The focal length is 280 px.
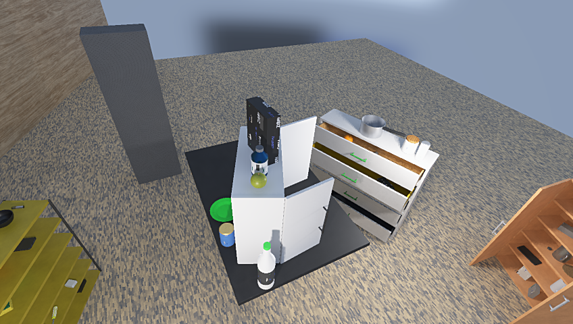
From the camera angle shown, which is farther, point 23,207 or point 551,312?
point 551,312

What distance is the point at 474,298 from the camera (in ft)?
6.379

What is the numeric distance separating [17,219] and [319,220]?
1461 millimetres

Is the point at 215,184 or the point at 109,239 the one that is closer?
the point at 215,184

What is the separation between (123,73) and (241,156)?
132.0 cm

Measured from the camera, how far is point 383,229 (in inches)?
85.52

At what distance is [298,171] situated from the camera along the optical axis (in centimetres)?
173.5

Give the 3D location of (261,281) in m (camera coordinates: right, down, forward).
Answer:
(-0.112, 0.526, 1.229)

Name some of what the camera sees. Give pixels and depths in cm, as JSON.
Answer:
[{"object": "can", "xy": [227, 234], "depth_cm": 135.2}, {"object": "box", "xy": [263, 127], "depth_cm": 109.5}, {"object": "bottle", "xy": [266, 267], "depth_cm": 114.6}]

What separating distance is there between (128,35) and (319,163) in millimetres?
1579

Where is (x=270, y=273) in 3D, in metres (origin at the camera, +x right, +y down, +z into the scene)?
(-0.068, 0.476, 1.186)

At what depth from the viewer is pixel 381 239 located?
88.32 inches

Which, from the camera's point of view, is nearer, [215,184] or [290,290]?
[215,184]

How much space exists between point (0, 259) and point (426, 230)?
2.694 meters

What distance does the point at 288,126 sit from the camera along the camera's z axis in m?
1.455

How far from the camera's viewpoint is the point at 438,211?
8.327 feet

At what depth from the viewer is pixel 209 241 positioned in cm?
215.5

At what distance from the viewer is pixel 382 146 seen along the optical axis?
1918 mm
